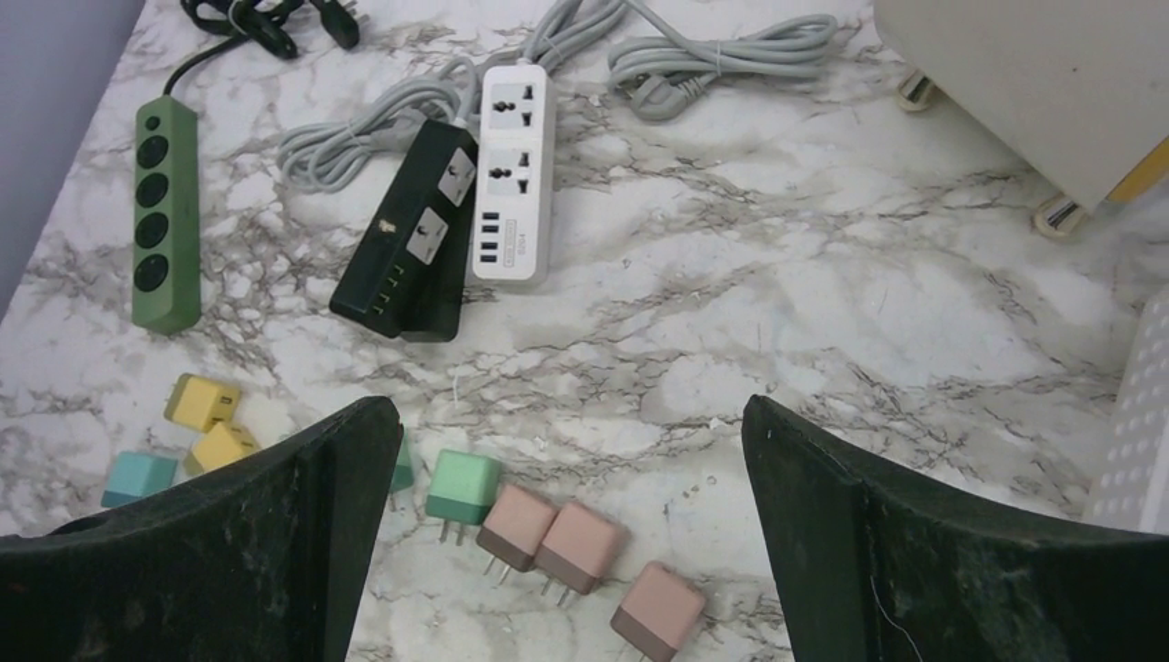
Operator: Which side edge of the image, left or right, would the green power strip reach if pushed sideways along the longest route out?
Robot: Right
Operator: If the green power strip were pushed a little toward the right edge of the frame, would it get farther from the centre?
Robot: No
